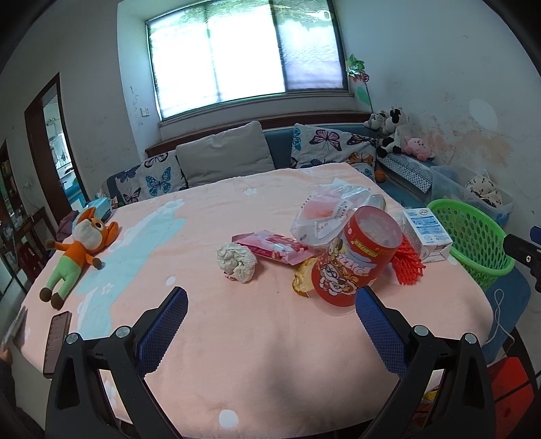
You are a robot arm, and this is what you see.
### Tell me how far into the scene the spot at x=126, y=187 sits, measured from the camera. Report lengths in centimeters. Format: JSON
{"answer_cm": 124.1}

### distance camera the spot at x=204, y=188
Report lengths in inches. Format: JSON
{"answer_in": 26.4}

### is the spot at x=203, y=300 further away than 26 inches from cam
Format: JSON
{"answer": false}

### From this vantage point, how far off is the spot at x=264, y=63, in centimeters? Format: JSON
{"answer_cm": 160.7}

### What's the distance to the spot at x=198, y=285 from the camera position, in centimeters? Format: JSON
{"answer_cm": 30.8}

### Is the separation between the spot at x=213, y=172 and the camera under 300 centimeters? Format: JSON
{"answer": true}

